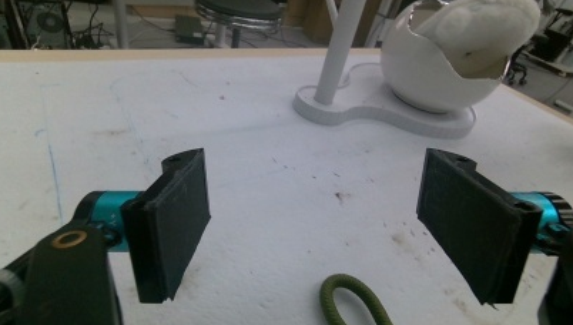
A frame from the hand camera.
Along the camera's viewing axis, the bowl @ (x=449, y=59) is 319 millimeters out.
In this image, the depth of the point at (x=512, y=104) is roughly 527 millimeters.
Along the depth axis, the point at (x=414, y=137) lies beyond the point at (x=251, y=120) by 47 millimeters.
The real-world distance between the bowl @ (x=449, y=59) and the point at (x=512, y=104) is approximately 302 millimeters.
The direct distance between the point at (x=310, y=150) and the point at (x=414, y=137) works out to 135 millimeters.
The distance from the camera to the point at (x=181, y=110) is 274 millimeters.
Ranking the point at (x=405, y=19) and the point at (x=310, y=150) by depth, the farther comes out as the point at (x=405, y=19).
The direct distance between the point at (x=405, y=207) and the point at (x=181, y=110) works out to 206 millimeters.
